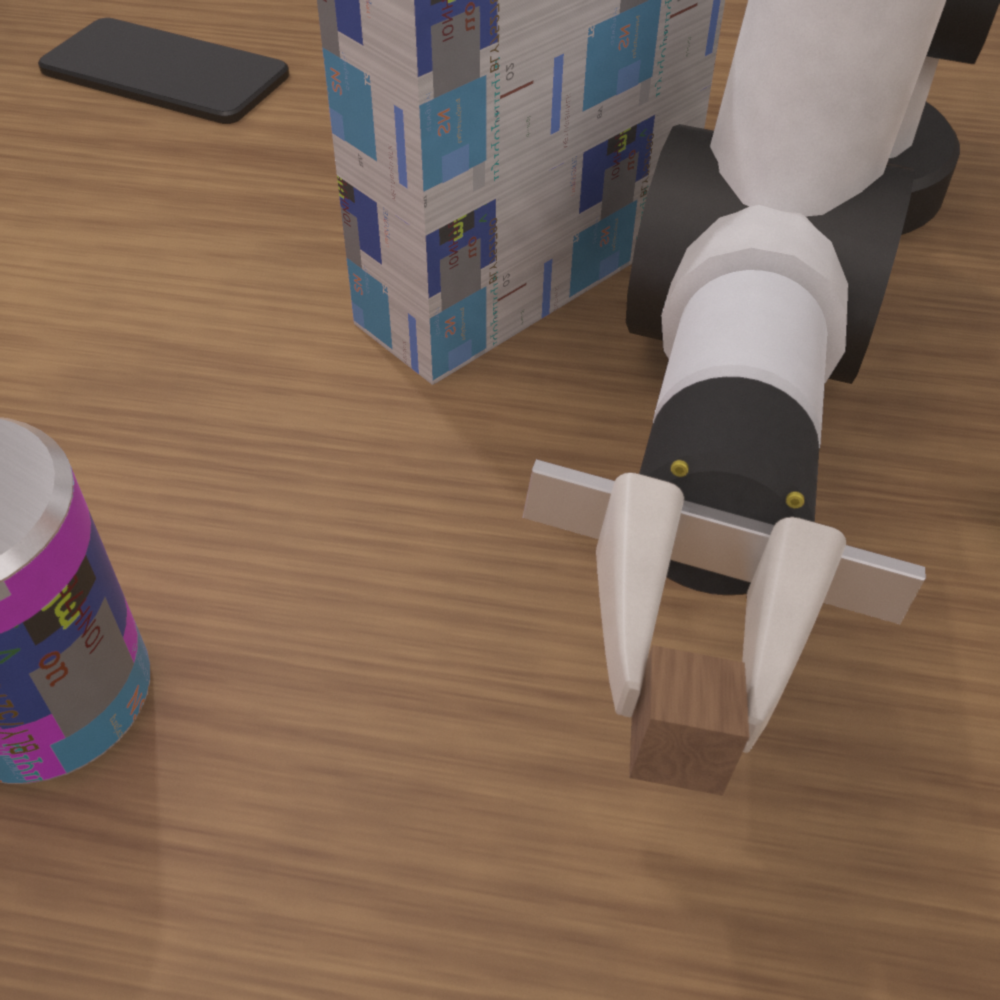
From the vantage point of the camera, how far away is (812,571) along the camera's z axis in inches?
12.06

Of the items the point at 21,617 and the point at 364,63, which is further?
the point at 364,63

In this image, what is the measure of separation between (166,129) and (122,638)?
393 mm

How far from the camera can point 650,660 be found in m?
0.280

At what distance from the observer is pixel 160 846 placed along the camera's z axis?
0.368 metres

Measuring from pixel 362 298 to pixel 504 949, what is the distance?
0.980 ft

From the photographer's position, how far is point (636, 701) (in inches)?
11.04

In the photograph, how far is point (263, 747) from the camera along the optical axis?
0.392 metres

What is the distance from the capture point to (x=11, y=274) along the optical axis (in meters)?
0.565

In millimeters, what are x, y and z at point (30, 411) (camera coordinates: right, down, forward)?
(-211, -40, 501)

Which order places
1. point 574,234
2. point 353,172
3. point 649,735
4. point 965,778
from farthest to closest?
point 574,234 → point 353,172 → point 965,778 → point 649,735

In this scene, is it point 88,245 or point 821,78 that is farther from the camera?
point 88,245

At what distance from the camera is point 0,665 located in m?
0.328

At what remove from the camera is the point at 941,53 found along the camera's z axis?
0.526m

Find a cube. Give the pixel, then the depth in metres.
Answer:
(689, 721), 0.264 metres

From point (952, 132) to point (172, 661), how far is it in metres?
0.481

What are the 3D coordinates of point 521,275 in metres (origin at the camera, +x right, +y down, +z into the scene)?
(0.010, -0.103, 0.513)

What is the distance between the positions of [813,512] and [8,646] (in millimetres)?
239
